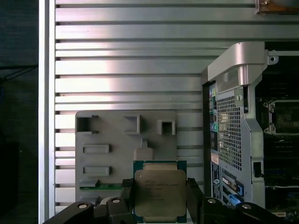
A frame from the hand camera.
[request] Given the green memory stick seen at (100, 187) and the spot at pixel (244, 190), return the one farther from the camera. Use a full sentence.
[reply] Of the green memory stick seen at (100, 187) and the spot at pixel (244, 190), the one farther from the camera is the green memory stick seen at (100, 187).
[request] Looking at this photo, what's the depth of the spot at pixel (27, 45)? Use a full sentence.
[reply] In this image, the depth of the spot at pixel (27, 45) is roughly 50.1 in.
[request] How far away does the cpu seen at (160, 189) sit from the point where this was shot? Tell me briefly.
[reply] The depth of the cpu seen at (160, 189) is 5.9 in.
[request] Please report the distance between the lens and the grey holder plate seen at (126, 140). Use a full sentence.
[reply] The distance from the camera to the grey holder plate seen at (126, 140) is 15.7 in.
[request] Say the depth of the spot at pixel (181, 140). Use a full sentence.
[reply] From where the picture was taken, the spot at pixel (181, 140) is about 16.0 in away.
